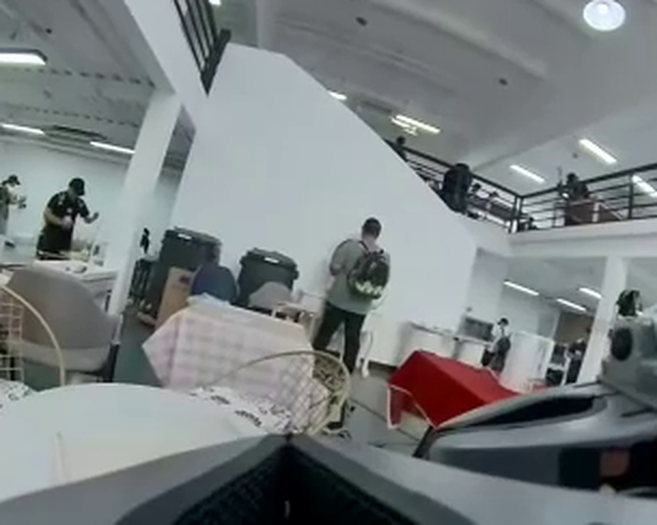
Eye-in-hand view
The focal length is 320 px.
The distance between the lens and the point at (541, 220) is 5.8 m.
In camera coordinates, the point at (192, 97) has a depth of 3.3 m.
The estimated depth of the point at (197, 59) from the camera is 3.5 m.
